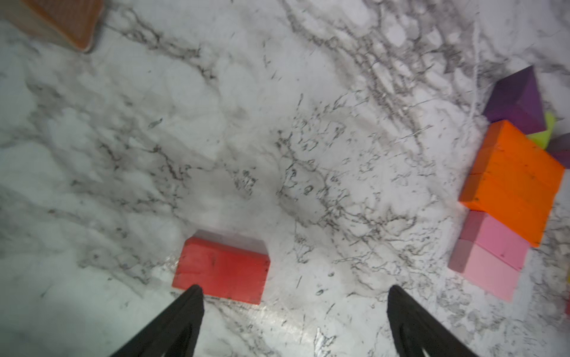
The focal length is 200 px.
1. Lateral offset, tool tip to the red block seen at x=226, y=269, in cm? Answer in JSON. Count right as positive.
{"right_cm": -4.4}
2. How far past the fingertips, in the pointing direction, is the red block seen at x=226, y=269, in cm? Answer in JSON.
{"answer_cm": 3.5}
